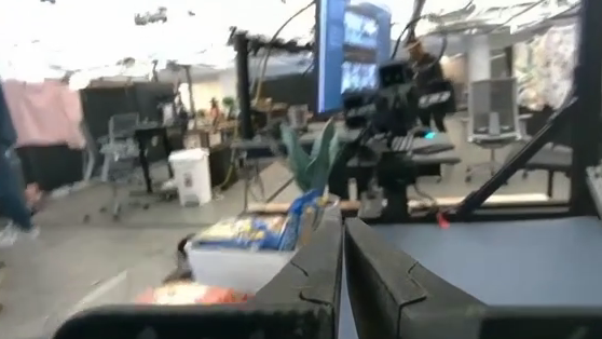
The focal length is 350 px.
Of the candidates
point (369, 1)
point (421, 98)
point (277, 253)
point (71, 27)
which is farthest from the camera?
point (71, 27)

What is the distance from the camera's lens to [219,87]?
507.3 cm

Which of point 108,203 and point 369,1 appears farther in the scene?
point 108,203

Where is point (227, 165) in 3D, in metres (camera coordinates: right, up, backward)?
(-1.010, 0.051, -4.826)

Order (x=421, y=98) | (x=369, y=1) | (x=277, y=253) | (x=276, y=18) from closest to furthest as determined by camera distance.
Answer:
(x=277, y=253)
(x=421, y=98)
(x=369, y=1)
(x=276, y=18)

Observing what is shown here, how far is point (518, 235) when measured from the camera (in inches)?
24.67

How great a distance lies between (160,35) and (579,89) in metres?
4.62

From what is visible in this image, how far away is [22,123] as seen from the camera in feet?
15.52

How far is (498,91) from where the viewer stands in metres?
4.09

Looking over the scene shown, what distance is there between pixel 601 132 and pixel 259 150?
96.5 cm

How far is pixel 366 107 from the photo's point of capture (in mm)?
606

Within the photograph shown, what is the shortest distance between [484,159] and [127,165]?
14.123ft

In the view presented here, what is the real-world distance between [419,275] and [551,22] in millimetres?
4952

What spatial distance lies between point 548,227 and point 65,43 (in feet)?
18.09

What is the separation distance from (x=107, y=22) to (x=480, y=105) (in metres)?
4.67

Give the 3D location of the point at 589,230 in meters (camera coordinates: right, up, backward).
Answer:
(0.523, -0.111, -0.611)

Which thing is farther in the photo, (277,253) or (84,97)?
(84,97)

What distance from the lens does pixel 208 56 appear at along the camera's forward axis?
177.47 inches

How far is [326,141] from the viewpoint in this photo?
670 mm

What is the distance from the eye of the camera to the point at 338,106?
1147 mm

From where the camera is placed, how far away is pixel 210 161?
4.60 metres

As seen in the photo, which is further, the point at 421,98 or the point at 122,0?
the point at 122,0

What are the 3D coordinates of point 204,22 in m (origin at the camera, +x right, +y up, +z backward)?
(-1.132, 1.729, -4.128)
